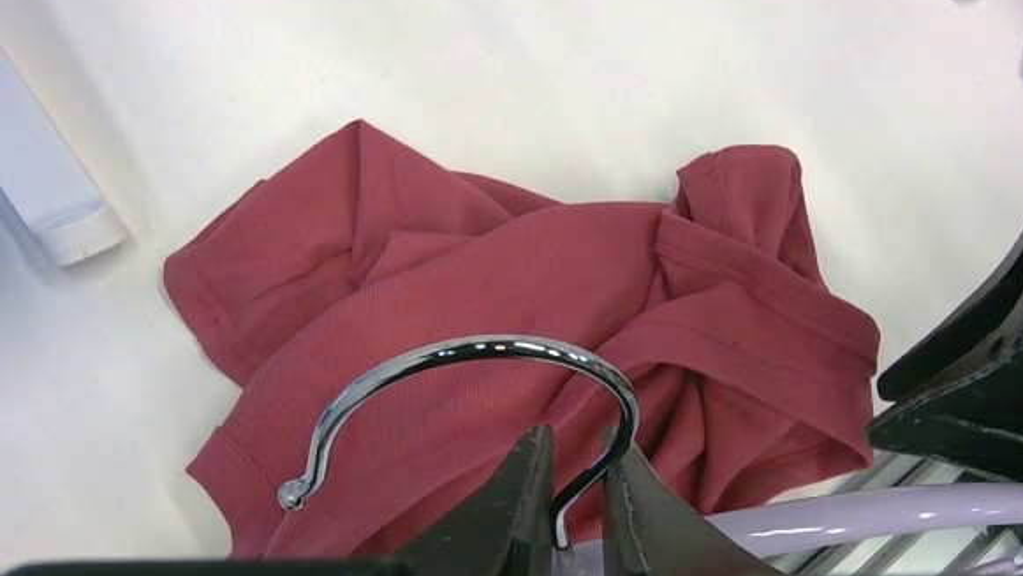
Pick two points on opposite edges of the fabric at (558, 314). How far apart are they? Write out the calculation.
True span ≈ 27.2 cm
Edges: (210, 357), (822, 282)
Span in the image = √((822 − 210)² + (357 − 282)²) = 617 px
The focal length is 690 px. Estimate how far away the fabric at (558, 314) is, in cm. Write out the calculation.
Distance = focal length × true span ÷ span in the image = 690 × 27.2 ÷ 617 = 30.4 cm
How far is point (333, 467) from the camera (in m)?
0.25
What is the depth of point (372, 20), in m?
0.36
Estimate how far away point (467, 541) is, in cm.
8.6
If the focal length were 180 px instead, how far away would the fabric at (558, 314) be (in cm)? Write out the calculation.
Distance = focal length × true span ÷ span in the image = 180 × 27.2 ÷ 617 = 7.9 cm
